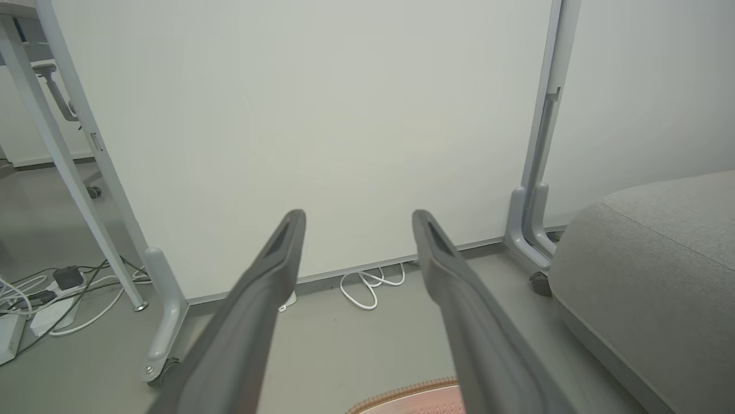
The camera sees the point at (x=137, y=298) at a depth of 79 cm.
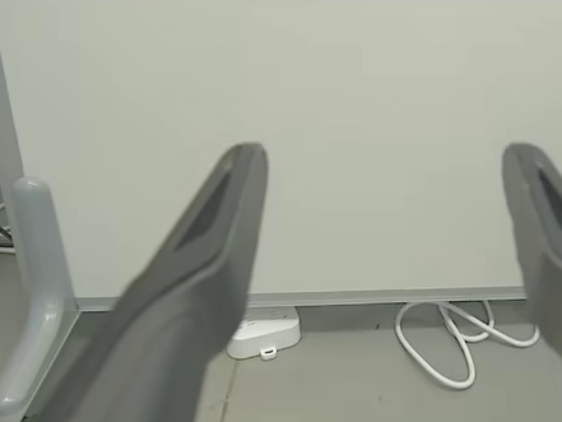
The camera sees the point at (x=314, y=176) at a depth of 72 cm.
